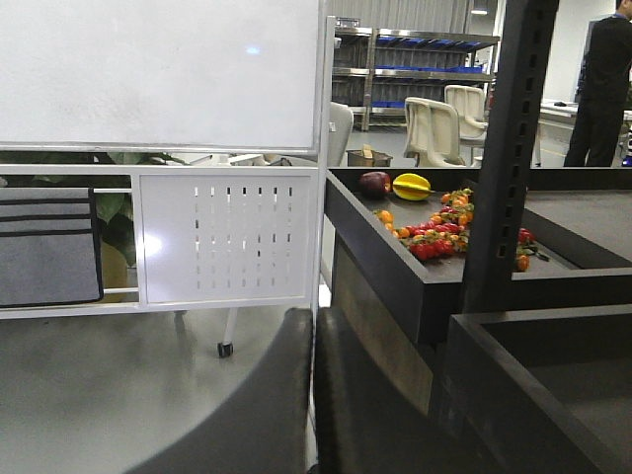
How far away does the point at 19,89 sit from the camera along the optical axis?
1.078 m

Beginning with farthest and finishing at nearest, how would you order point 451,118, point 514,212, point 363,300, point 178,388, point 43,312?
point 451,118
point 178,388
point 43,312
point 363,300
point 514,212

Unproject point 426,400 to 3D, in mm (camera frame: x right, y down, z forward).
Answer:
(188, 298, 821)

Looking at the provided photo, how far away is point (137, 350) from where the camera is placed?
6.012 ft

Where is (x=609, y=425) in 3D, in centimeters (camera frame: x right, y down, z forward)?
(33.3, 22.8, 55.1)

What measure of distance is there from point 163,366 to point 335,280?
2.540 ft

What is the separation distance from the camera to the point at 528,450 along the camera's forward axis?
0.467 metres

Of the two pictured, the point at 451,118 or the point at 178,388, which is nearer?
the point at 178,388

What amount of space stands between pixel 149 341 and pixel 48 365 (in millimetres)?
342

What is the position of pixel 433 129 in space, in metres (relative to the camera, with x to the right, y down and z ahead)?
(0.601, -0.463, 2.461)

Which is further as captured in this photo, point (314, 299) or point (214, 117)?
point (314, 299)

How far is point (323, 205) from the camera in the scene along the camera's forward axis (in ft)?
4.189

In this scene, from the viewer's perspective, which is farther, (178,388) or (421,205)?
(178,388)

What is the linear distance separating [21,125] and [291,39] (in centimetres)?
63.9

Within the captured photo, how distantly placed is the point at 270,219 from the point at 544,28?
83.9 centimetres

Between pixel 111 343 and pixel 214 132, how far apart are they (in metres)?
1.092

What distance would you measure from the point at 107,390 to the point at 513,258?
4.691 feet

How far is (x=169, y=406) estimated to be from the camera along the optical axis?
1.547m

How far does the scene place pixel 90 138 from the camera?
113.5 centimetres

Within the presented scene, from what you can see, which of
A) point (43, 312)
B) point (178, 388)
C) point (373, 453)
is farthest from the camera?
point (178, 388)

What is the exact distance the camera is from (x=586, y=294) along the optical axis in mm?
751

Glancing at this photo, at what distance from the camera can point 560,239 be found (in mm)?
1007

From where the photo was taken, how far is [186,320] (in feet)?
6.757
